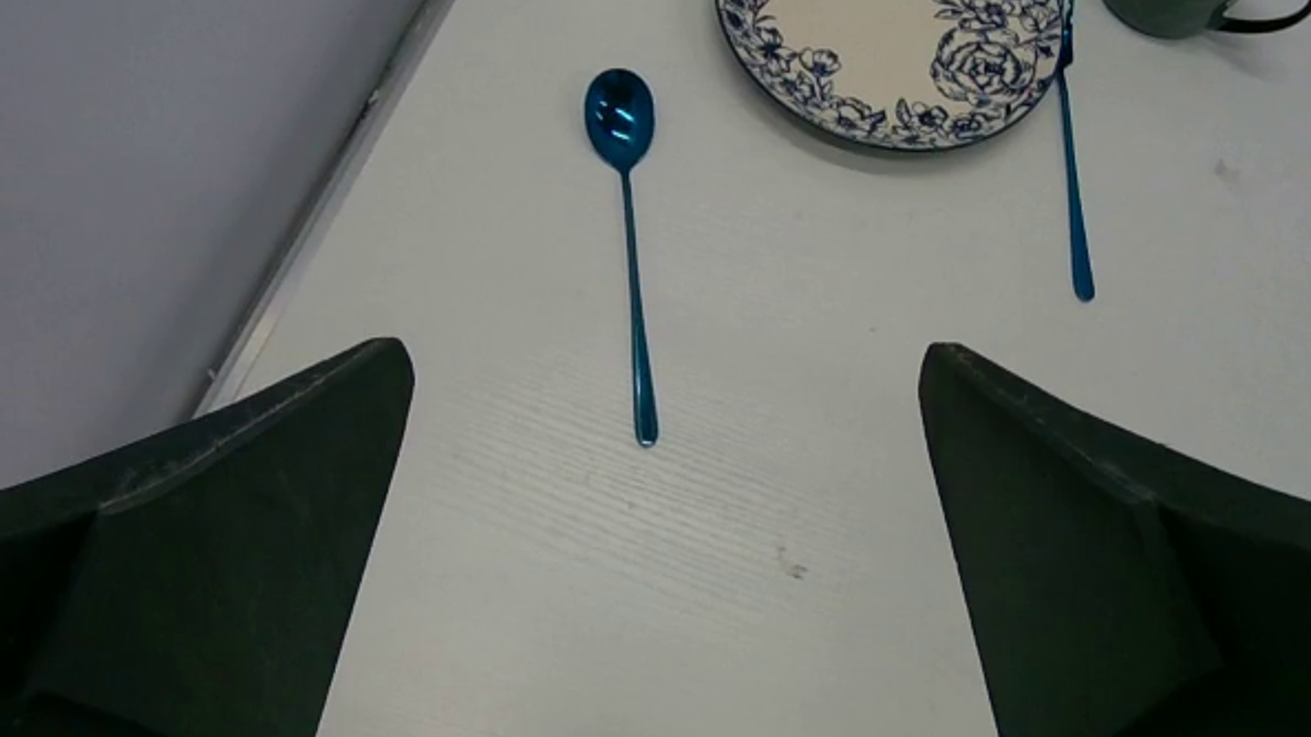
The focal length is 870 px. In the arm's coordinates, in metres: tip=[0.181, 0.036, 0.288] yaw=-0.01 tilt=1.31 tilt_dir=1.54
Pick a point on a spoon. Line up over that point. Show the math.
Spoon: at (621, 120)
Going straight down, the gripper lands at: (638, 543)
Error right in the image ≈ -0.018 m
Error up in the image ≈ 0.220 m
Image right, in the arm's axes = (cos(yaw), sin(yaw)) = (cos(-0.01), sin(-0.01)) = (1.000, -0.010)
Image up, in the arm's axes = (-sin(yaw), cos(yaw)) = (0.010, 1.000)
Move = error right * image right + error up * image up = -0.018 * (1.000, -0.010) + 0.220 * (0.010, 1.000) = (-0.016, 0.220) m
Target = tip + move = (0.181, 0.036) + (-0.016, 0.220) = (0.165, 0.256) m
Distance to move = sqrt((-0.016)^2 + 0.220^2) = 0.221 m
Already lined up (within 0.02 m)? 0.221 >= 0.02, so no
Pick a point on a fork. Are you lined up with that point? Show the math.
Fork: at (1075, 201)
Going straight down, the gripper lands at: (638, 543)
Error right in the image ≈ 0.245 m
Error up in the image ≈ 0.192 m
Image right, in the arm's axes = (cos(yaw), sin(yaw)) = (cos(-0.01), sin(-0.01)) = (1.000, -0.010)
Image up, in the arm's axes = (-sin(yaw), cos(yaw)) = (0.010, 1.000)
Move = error right * image right + error up * image up = 0.245 * (1.000, -0.010) + 0.192 * (0.010, 1.000) = (0.247, 0.190) m
Target = tip + move = (0.181, 0.036) + (0.247, 0.190) = (0.428, 0.226) m
Distance to move = sqrt(0.247^2 + 0.190^2) = 0.312 m
Lined up (within 0.02 m)? 0.312 >= 0.02, so no
